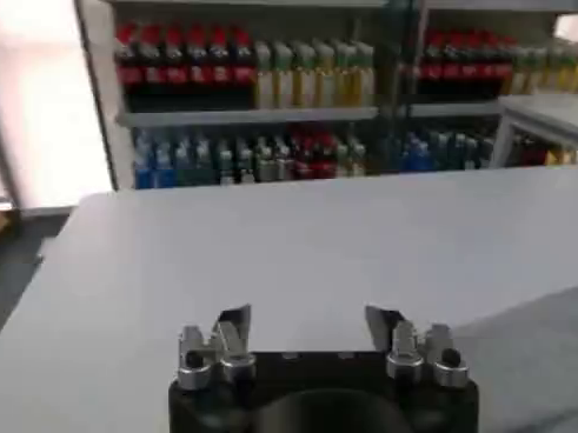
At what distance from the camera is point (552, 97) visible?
121.8 cm

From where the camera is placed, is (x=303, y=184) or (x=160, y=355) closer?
(x=160, y=355)

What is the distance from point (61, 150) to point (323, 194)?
1699 millimetres

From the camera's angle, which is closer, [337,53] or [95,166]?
[337,53]

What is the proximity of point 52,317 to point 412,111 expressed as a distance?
1.313 metres

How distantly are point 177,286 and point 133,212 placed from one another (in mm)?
191

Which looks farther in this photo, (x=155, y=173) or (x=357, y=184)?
(x=155, y=173)

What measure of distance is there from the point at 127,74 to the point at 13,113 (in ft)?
2.958

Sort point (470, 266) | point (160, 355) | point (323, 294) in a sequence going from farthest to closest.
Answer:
point (470, 266) → point (323, 294) → point (160, 355)

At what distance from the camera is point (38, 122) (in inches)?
69.56

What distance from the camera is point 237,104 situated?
51.64 inches

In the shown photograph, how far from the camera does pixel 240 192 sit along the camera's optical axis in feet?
2.044

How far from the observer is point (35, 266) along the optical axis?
5.431 ft

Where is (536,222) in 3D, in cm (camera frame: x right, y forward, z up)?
(35.7, 55.9, -1.0)

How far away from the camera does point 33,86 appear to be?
1695mm

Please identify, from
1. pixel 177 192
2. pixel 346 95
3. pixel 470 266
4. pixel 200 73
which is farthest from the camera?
pixel 346 95

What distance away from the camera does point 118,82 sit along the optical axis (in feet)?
4.064

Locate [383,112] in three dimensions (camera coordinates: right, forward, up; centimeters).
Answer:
(33.6, 139.4, 37.2)

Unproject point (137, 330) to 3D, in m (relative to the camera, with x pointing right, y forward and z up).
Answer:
(-0.143, 0.361, -0.107)

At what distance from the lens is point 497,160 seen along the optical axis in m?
1.395

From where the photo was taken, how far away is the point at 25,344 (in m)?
0.342

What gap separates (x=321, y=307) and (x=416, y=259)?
5.92 inches

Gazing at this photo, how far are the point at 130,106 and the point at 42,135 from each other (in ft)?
2.737
